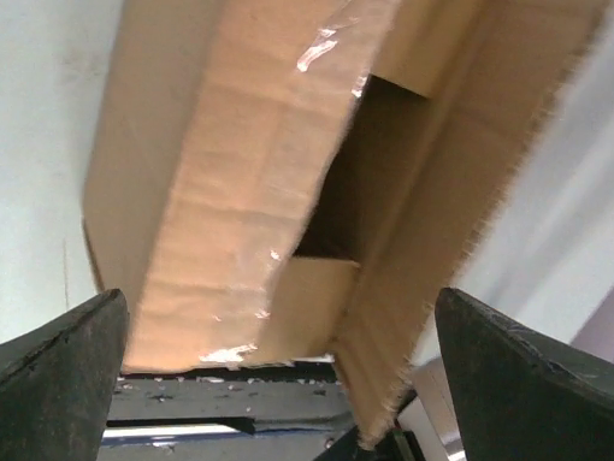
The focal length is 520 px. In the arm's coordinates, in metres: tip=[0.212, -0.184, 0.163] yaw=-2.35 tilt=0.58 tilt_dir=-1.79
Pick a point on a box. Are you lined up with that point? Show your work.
Box: at (281, 256)
Where the gripper would land: (235, 243)
Gap right in the picture ≈ 0.016 m
Gap up in the picture ≈ -0.011 m
Picture right, in the arm's axes = (cos(yaw), sin(yaw)) = (cos(-2.35), sin(-2.35)) = (-0.703, -0.711)
Picture up, in the arm's axes = (-sin(yaw), cos(yaw)) = (0.711, -0.703)
Move = gap right × picture right + gap up × picture up = 0.016 × (-0.703, -0.711) + (-0.011) × (0.711, -0.703) = (-0.019, -0.004) m
Goal = tip + move = (0.212, -0.184) + (-0.019, -0.004) = (0.193, -0.188) m
Distance to move = √((-0.019)² + (-0.004)²) = 0.019 m
Lined up (within 0.02 m)? 0.019 < 0.02, so yes
